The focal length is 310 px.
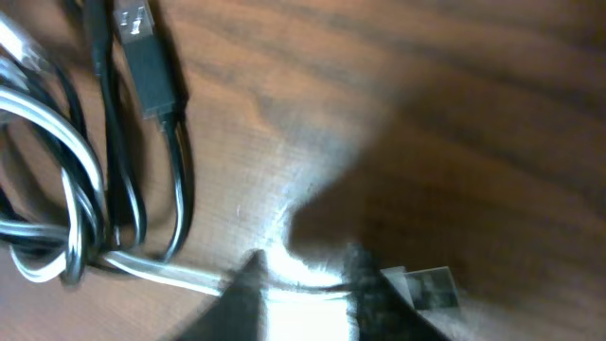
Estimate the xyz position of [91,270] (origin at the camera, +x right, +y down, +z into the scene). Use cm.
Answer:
(-10.6, 5.2, 15.5)

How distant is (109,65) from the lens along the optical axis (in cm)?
12.4

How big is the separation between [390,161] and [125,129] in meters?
0.108

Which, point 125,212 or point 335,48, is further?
point 125,212

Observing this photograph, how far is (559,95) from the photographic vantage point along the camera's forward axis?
0.073 m

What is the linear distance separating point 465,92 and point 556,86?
19 millimetres

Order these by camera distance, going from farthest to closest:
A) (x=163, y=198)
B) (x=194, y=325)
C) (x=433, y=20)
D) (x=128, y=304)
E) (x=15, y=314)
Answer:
1. (x=15, y=314)
2. (x=128, y=304)
3. (x=163, y=198)
4. (x=433, y=20)
5. (x=194, y=325)

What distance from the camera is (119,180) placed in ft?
0.425

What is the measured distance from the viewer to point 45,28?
0.449ft

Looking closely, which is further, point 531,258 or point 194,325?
point 531,258

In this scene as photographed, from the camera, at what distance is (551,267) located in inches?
3.12

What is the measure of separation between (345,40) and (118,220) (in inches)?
4.67

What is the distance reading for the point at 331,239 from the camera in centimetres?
10.2

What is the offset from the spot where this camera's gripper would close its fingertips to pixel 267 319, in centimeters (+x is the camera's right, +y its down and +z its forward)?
(-1.2, 2.3, 2.3)

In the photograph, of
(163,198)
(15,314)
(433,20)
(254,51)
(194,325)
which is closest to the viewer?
(194,325)

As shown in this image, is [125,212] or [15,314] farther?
[15,314]

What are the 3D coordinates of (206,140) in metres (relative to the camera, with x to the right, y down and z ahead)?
(-0.035, -0.011, 0.114)

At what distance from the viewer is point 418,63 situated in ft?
0.272

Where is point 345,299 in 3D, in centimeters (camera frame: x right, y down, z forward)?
(1.5, 4.4, 10.3)

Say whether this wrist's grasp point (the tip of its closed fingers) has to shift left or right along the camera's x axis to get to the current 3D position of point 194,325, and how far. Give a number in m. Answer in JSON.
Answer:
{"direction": "left", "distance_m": 0.020}

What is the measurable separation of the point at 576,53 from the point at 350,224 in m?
0.071

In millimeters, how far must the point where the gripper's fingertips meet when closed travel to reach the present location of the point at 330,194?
29

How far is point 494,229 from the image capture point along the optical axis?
0.083m

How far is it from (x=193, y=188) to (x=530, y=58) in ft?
0.372

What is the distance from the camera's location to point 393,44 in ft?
0.277

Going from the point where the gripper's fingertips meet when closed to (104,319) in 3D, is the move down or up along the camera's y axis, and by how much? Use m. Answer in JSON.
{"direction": "down", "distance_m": 0.043}
